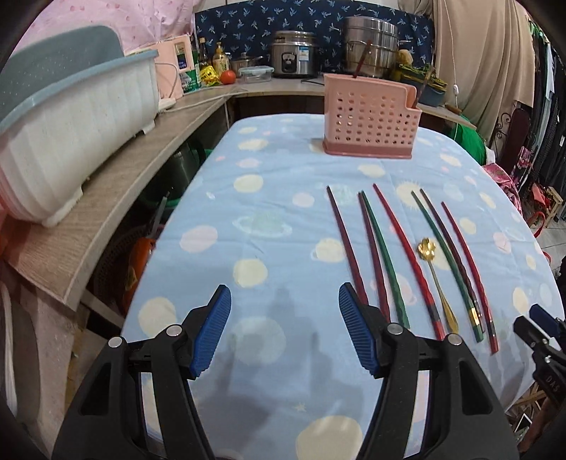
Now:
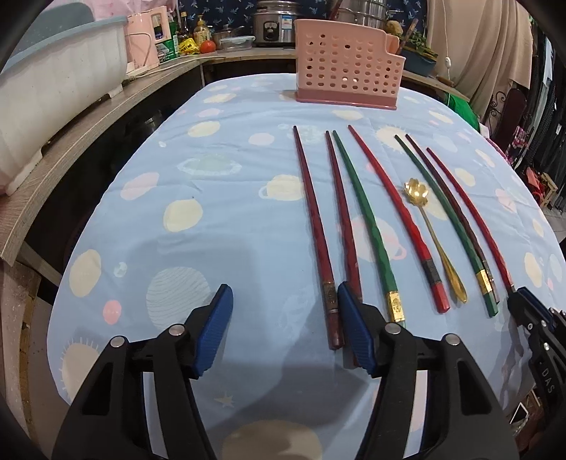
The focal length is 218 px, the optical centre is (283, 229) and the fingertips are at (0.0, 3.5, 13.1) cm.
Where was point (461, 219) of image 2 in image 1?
[460, 268]
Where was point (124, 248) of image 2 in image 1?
[194, 297]
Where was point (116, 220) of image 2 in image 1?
[183, 271]
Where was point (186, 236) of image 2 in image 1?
[257, 291]
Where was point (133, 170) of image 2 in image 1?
[188, 221]
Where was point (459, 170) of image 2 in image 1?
[463, 219]
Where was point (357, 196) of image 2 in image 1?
[382, 255]
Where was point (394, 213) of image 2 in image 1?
[410, 269]
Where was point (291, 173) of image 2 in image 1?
[333, 237]
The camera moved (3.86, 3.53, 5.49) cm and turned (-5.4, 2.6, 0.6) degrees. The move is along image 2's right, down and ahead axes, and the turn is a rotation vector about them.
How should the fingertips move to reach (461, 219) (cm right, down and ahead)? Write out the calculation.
Same point in image 1: (460, 268)
Lens distortion: too large to triangulate
Estimated depth ≈ 15.5 cm
Right of the camera ≈ 16.8 cm
Down from the camera ≈ -0.9 cm
From the fingertips = (right, down, depth) − fingertips = (16.8, -0.9, 15.5) − (0.0, 3.5, 13.1) = (16.8, -4.4, 2.4) cm
Would the fingertips close on that exact spot? no
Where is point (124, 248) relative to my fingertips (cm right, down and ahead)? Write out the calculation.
Same point in image 1: (194, 297)
Lens distortion: too large to triangulate
Estimated depth ≈ 14.3 cm
Right of the camera ≈ -13.0 cm
Down from the camera ≈ 1.5 cm
From the fingertips = (right, down, depth) − fingertips = (-13.0, 1.5, 14.3) − (0.0, 3.5, 13.1) = (-13.0, -2.0, 1.2) cm
Would the fingertips close on that exact spot? no
